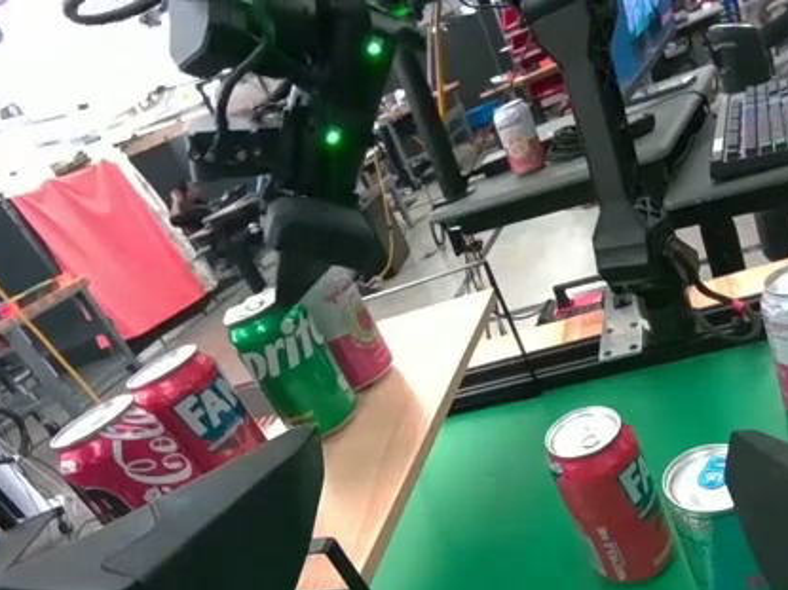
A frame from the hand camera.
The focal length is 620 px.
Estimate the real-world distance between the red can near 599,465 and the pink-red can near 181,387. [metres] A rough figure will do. 0.29 metres.
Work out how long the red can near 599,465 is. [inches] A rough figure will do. 5 inches.
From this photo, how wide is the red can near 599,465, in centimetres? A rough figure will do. 6 centimetres.
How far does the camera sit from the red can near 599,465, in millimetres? 406 millimetres.
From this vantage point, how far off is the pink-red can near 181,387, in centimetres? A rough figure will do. 43 centimetres.
